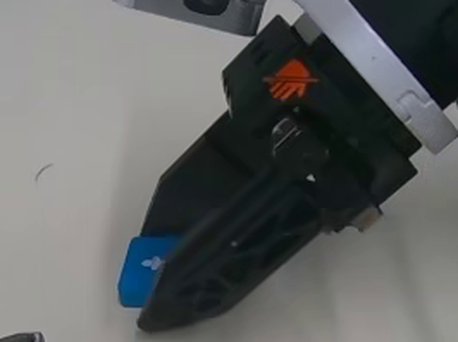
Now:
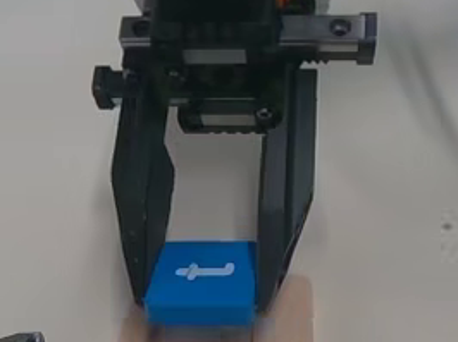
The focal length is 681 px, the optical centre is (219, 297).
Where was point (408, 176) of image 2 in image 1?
[344, 316]
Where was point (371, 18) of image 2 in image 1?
moved
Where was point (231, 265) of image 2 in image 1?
moved
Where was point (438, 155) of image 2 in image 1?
[378, 290]
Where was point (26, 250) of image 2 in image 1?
out of view
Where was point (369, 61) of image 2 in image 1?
moved
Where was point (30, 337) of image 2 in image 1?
on the gripper
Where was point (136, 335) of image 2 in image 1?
out of view
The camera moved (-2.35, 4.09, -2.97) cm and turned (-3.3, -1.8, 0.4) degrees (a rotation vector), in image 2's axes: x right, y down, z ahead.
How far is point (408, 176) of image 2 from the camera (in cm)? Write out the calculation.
Match in image 1: (344, 316)
Lens distortion: small
Without the rotation = (344, 316) rotated by (3.3, 1.8, -0.4) degrees = (366, 276)
Disparity in y = 276 - 176 = 100 px
Pixels from centre = 276 - 297 = -21 px
Depth = (focal length * move down - pixels from centre * move ahead) / disparity = (681 * 4.09 - (-21) * (-2.97)) / 100 = (2785.29 - 62.37) / 100 = 2722.92 / 100 = 27.2 cm
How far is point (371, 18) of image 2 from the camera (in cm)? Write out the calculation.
Match in image 1: it moved, so can't triangulate
Depth by eye ~ 20.0 cm
